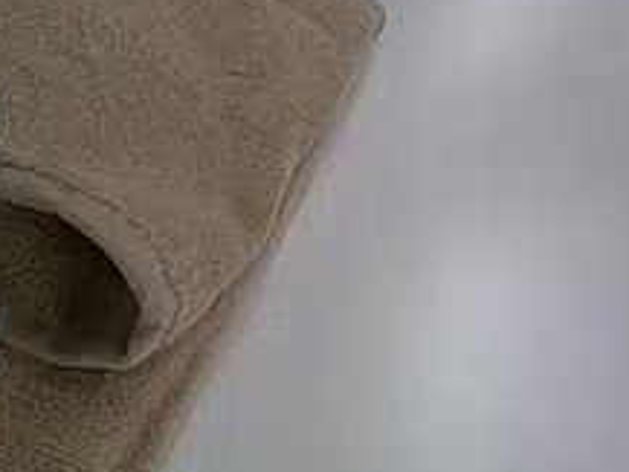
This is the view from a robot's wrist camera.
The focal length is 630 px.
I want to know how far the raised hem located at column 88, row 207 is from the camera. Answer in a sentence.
The camera is 18 cm from the raised hem located at column 88, row 207.
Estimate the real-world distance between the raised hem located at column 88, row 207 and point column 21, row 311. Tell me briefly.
About 4 cm.
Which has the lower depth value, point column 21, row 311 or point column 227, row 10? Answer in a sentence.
It's point column 21, row 311.
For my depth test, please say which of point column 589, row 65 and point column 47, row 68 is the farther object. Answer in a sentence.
It would be point column 589, row 65.
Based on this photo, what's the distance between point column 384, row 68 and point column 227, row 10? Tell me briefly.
~10 cm
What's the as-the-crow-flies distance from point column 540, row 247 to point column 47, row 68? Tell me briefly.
Looks like 27 cm.
